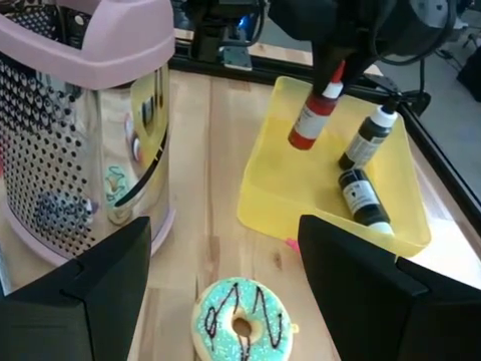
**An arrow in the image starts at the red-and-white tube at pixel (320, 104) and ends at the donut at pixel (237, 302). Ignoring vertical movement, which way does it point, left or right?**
Left

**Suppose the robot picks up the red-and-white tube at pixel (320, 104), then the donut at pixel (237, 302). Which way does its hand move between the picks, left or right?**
Left

